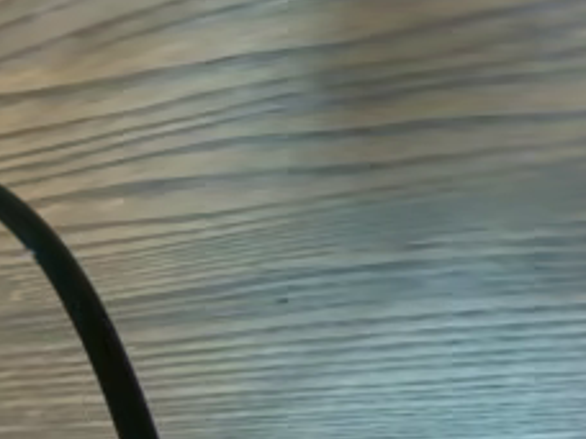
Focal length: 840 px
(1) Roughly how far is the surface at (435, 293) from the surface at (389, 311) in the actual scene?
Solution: 0.5 in
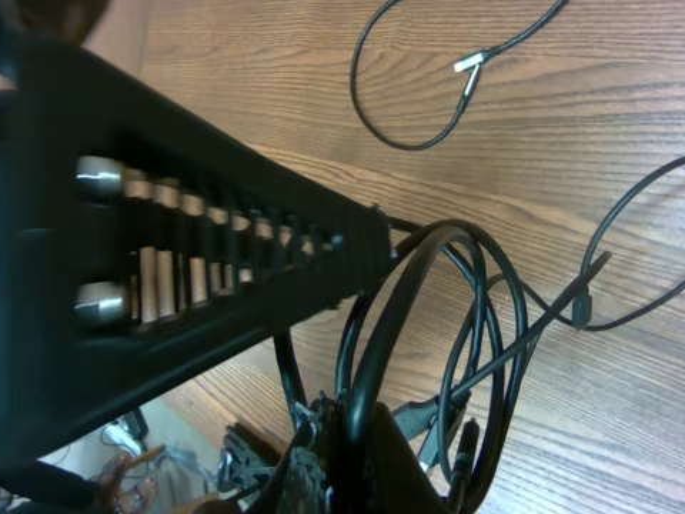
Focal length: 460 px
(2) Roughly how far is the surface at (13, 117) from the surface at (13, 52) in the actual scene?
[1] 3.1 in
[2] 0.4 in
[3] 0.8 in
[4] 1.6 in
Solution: [2]
